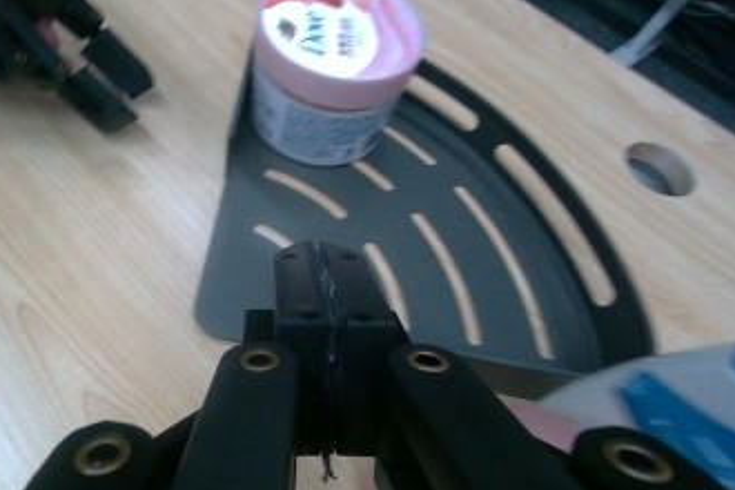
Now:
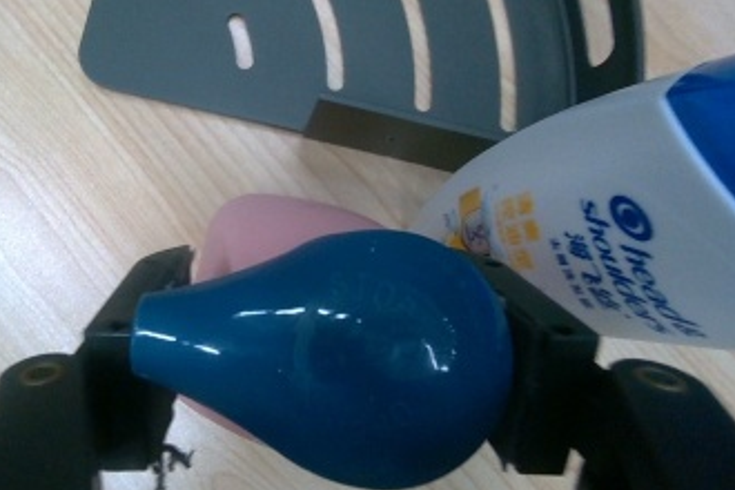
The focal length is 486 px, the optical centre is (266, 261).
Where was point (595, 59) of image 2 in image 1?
[601, 302]
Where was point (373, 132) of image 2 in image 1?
hidden
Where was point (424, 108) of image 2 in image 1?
[477, 342]
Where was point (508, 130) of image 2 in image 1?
[548, 358]
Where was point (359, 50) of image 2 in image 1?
[416, 299]
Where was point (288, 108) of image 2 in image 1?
hidden
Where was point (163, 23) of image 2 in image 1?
[260, 283]
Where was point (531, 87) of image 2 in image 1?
[555, 324]
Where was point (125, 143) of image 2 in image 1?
hidden
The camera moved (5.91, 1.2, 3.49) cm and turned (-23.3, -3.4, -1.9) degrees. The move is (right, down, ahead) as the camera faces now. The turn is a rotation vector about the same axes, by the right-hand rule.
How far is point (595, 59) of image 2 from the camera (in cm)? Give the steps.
Same point in image 1: (601, 302)
Lens distortion: small
With the camera's turn undone = (601, 302) rotated by (23.3, 3.4, 1.9) degrees = (665, 109)
Parallax in x = 665 − 595 = 70 px
Pixels from centre = 665 − 266 = 399 px
Depth = (focal length × move right − pixels from centre × move ahead) ÷ parallax = (486 × 5.91 − 399 × 3.49) ÷ 70 = (2872.26 − 1392.51) ÷ 70 = 1479.75 ÷ 70 = 21.1 cm
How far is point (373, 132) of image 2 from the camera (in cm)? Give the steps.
Same point in image 1: hidden, so can't triangulate
Depth by eye ≈ 19.3 cm
